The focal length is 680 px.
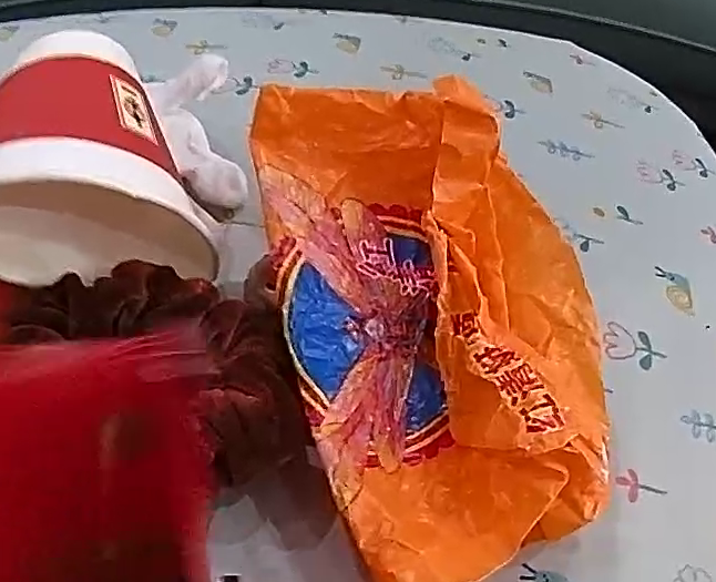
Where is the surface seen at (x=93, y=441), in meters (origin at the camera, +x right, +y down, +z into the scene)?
(-0.048, 0.027, 0.116)

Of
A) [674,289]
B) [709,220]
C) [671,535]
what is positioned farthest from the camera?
[709,220]

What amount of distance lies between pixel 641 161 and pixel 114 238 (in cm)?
23.6

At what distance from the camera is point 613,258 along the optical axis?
25.1 centimetres

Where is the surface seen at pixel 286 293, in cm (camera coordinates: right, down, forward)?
(-1.9, 0.1, 18.3)

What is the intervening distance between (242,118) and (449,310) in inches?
5.86

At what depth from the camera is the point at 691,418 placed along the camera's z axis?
207mm

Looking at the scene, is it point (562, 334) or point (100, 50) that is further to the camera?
point (100, 50)

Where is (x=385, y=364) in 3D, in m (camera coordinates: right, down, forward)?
(0.007, 0.020, 0.186)

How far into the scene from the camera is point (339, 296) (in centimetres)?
19.1

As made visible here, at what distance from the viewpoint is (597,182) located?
282 mm

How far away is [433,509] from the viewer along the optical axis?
0.164m

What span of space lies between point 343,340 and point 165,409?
0.234 ft

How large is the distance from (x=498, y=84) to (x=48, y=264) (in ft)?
0.774

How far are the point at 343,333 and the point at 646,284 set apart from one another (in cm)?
12.9

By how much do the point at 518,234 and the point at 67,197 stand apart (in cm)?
12.6

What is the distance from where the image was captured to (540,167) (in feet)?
0.931

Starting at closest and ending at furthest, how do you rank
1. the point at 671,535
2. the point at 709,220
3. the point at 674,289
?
the point at 671,535 < the point at 674,289 < the point at 709,220

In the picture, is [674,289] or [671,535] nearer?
[671,535]

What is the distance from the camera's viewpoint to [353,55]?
0.334 meters

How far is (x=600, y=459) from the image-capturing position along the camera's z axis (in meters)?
0.164

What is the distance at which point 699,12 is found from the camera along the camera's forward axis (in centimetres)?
71.3

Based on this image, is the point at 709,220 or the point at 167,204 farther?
the point at 709,220
